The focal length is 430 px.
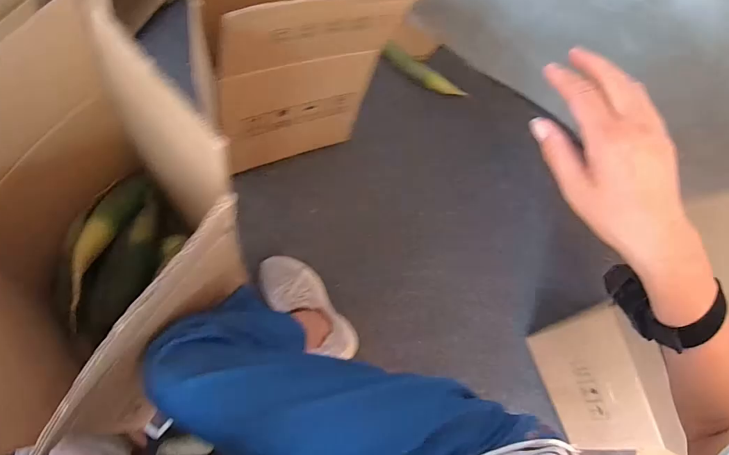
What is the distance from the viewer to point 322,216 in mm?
967

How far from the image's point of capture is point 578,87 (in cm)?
24.0

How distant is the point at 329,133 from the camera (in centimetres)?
93.7

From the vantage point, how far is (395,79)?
3.588ft

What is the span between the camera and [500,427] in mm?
398

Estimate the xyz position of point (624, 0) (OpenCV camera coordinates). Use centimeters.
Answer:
(59.2, -57.6, 79.5)

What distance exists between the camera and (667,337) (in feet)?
0.760

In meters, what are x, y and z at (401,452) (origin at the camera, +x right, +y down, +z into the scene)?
(0.025, 0.210, 0.362)

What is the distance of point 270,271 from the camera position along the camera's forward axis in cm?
82.3

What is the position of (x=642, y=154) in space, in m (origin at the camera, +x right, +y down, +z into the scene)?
(0.161, -0.046, 0.212)

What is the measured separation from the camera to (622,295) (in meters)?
0.284

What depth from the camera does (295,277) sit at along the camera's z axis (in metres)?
0.810
